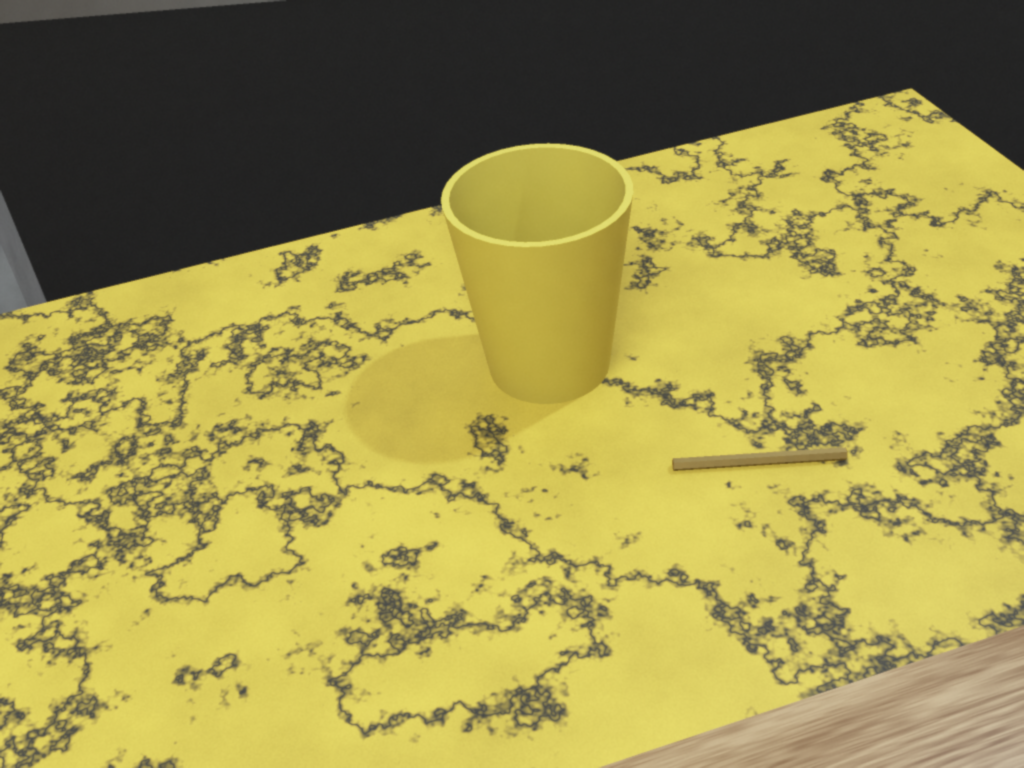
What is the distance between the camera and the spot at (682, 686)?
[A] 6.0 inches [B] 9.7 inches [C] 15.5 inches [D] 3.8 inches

[C]

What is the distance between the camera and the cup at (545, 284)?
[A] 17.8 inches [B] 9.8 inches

[A]

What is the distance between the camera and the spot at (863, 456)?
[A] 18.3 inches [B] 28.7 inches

[A]

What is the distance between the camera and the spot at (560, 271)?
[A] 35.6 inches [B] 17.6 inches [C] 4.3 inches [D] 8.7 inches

[B]

